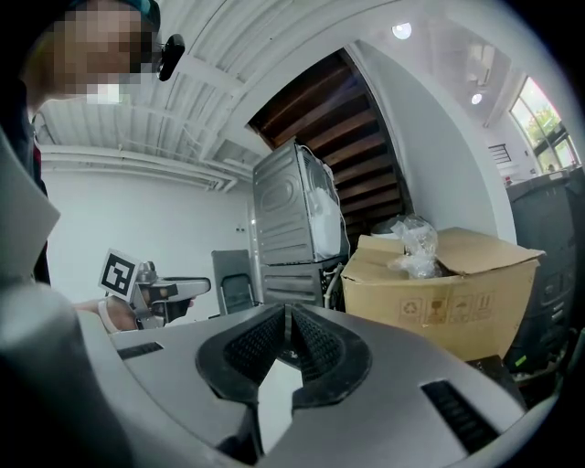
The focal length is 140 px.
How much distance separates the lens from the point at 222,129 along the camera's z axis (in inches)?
49.20

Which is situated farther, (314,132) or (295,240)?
(314,132)

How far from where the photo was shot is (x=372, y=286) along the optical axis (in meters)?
0.308

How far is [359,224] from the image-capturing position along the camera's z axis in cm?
215.2

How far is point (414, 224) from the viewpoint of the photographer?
360 mm

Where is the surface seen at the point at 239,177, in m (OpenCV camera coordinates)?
(-0.857, -0.941, 2.146)

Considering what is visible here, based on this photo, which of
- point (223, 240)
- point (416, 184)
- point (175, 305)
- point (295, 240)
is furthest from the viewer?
point (223, 240)

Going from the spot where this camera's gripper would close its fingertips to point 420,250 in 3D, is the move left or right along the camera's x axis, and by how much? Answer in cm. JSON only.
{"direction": "right", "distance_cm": 39.4}

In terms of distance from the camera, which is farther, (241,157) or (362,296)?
(241,157)

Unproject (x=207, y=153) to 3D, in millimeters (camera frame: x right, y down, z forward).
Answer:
(-1077, -1037, 1465)

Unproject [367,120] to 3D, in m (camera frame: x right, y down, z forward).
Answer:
(0.783, -1.163, 1.068)

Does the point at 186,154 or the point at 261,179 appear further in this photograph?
the point at 186,154

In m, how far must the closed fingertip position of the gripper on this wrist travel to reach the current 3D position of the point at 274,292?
0.887

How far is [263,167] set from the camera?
1025 mm

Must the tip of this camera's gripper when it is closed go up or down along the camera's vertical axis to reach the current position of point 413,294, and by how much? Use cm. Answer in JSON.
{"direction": "down", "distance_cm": 8.3}

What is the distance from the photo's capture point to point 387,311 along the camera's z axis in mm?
280

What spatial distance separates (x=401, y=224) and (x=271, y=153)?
3.205 ft

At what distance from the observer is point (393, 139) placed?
1292mm

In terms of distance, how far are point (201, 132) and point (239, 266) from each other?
80.64 inches

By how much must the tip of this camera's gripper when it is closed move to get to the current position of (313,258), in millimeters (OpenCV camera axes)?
(132, 80, 640)

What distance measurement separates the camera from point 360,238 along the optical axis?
77.8 centimetres

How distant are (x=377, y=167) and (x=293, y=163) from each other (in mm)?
1217

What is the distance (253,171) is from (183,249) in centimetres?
158.6

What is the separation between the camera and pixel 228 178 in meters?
2.013

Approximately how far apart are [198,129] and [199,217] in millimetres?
1294

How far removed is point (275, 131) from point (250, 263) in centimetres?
207.4

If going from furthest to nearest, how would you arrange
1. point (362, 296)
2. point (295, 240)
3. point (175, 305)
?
point (295, 240)
point (362, 296)
point (175, 305)
